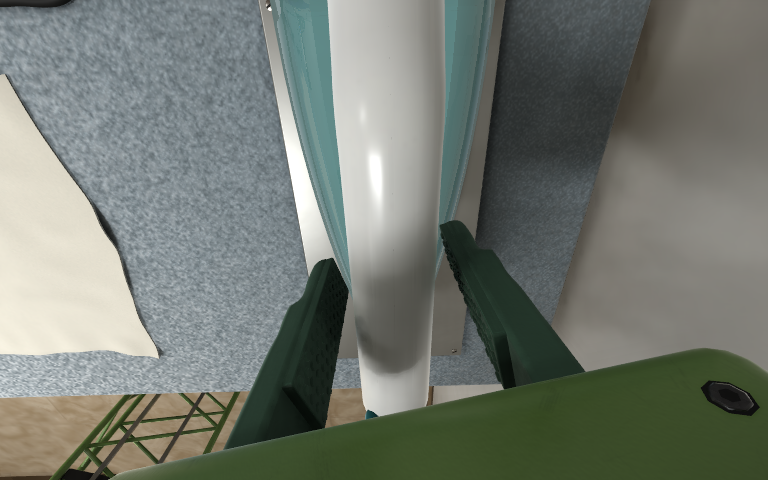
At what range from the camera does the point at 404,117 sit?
6.2 centimetres

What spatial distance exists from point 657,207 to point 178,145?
14.97 inches

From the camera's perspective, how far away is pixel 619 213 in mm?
262

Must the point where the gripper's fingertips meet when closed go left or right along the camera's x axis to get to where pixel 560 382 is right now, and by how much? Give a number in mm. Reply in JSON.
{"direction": "right", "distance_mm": 23}

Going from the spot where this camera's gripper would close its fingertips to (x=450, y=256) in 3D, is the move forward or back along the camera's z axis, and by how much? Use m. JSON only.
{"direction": "back", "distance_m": 0.034}

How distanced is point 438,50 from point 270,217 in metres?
0.202

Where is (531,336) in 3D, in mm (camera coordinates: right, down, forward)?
(33, 22, 62)

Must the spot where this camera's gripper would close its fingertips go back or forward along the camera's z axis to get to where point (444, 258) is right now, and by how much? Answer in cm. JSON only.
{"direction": "forward", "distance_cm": 9.9}

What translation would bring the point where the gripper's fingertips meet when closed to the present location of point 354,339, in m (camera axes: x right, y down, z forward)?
(-0.034, 0.097, 0.140)

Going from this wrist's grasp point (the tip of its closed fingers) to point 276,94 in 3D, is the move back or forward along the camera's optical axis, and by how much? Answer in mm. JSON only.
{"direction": "forward", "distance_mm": 42}

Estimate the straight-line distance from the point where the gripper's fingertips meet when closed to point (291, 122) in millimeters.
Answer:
123

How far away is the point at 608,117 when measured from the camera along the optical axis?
201 mm

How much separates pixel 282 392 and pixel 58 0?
266mm

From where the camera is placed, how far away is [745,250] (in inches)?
6.73

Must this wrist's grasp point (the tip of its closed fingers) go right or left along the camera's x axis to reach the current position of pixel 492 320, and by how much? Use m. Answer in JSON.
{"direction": "right", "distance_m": 0.024}

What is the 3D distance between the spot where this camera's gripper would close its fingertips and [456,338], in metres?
0.185

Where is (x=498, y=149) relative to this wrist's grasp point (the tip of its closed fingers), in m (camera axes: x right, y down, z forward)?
(0.083, -0.075, 0.064)

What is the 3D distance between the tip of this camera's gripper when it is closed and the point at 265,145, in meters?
0.135

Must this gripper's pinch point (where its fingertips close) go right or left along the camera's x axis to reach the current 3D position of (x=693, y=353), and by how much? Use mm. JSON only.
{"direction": "right", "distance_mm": 40}

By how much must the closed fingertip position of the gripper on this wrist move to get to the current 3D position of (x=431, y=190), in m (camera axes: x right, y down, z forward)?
(0.009, -0.019, -0.073)
